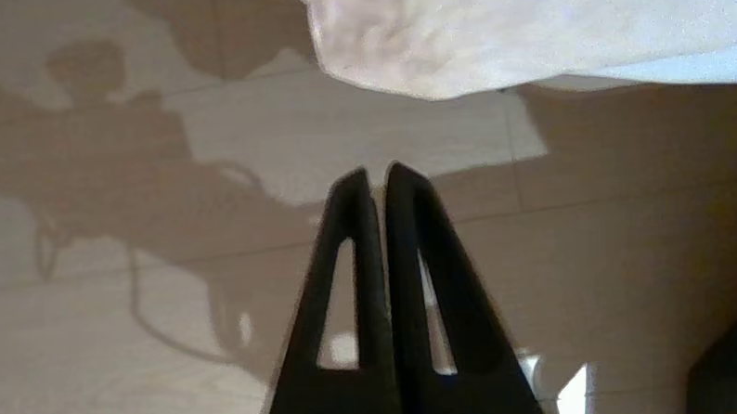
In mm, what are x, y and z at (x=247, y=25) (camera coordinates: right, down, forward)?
(-137, -204, 676)

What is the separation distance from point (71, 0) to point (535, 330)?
638mm

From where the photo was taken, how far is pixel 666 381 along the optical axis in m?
0.63

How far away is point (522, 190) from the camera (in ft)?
2.14

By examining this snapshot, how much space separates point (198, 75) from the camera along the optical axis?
675mm

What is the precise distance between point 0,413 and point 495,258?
0.60 meters

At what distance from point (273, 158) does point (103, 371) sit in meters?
0.31

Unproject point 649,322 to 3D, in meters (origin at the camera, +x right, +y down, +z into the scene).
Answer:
(0.285, 0.118, 0.635)

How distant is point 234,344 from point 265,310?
0.05 m

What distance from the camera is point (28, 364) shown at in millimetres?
675

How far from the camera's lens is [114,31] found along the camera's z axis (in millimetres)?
679

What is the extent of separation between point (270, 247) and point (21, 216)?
11.71 inches

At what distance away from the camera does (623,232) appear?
2.107 ft

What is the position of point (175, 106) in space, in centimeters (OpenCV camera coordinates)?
(-21.9, -11.4, 67.4)

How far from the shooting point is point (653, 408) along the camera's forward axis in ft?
2.06

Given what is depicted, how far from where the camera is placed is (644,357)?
63.3cm

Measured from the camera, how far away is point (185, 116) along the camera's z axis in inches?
26.52

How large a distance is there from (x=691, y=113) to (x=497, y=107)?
19.6 cm
